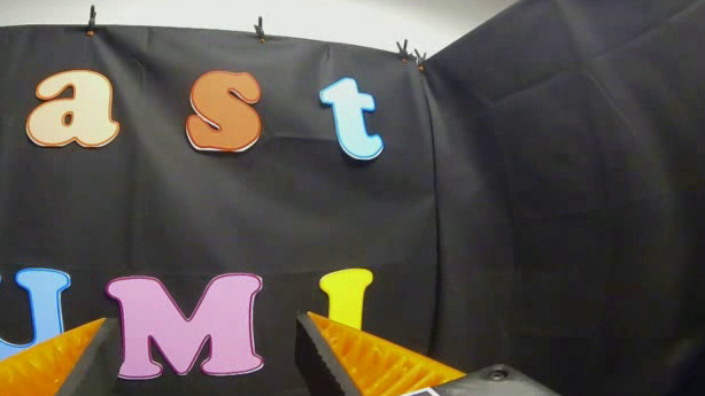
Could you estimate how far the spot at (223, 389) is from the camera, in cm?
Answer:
roughly 71.2 centimetres
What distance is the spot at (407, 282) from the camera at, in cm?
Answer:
roughly 100.3 centimetres
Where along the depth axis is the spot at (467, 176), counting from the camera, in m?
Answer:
roughly 1.157 metres
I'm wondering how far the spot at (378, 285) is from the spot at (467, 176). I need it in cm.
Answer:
roughly 48.7 centimetres
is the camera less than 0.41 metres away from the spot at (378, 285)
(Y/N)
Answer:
N
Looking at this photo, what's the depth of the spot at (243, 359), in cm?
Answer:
roughly 74.3 centimetres
